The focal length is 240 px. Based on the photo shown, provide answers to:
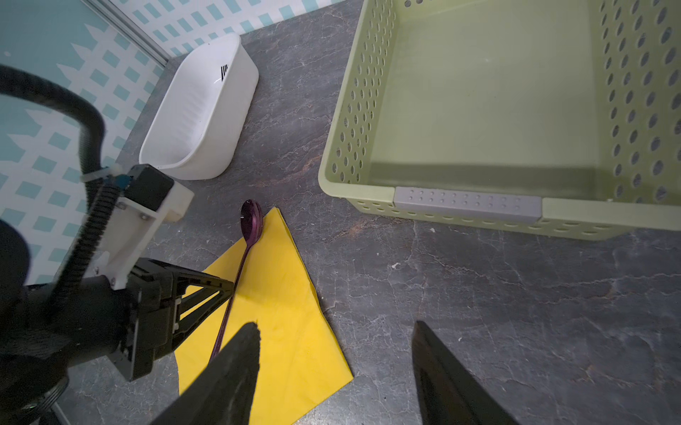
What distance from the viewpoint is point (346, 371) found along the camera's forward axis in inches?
8.39

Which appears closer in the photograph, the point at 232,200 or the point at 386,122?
the point at 386,122

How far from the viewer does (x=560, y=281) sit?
17.5cm

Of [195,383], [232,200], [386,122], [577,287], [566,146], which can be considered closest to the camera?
[195,383]

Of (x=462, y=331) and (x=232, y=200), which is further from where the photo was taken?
(x=232, y=200)

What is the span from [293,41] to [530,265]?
1.540 feet

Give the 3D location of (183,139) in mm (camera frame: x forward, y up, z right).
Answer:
(456, 115, -289)

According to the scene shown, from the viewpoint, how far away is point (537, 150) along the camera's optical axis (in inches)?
8.19

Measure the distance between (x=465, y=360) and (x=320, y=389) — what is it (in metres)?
0.13

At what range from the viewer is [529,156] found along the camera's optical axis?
0.687ft

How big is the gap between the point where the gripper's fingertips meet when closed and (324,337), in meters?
0.15

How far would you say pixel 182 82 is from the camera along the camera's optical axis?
0.47 metres

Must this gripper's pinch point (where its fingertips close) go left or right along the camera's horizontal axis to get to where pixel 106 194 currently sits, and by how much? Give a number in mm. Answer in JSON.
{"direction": "left", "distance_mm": 143}

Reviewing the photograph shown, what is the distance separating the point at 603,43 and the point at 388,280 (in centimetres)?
26.5

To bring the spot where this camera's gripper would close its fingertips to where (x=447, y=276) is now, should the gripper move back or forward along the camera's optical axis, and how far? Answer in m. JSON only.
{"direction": "forward", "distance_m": 0.113}

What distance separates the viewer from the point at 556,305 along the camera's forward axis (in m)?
0.17

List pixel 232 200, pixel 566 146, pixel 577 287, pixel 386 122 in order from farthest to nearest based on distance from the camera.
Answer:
pixel 232 200
pixel 386 122
pixel 566 146
pixel 577 287

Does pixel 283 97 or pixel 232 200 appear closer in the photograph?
pixel 232 200

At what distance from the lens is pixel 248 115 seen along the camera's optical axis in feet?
1.37

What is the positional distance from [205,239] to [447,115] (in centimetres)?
35.5

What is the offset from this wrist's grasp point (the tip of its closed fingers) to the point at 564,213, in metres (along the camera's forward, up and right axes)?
(0.028, 0.045, 0.119)

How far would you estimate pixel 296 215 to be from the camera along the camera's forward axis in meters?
0.30

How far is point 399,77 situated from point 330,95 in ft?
0.33

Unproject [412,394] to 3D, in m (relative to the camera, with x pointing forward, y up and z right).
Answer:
(0.189, -0.143, 0.062)

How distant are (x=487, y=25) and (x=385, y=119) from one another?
0.15 metres

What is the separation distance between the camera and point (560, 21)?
23.8cm

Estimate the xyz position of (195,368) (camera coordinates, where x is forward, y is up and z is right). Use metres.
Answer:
(0.280, -0.182, -0.163)
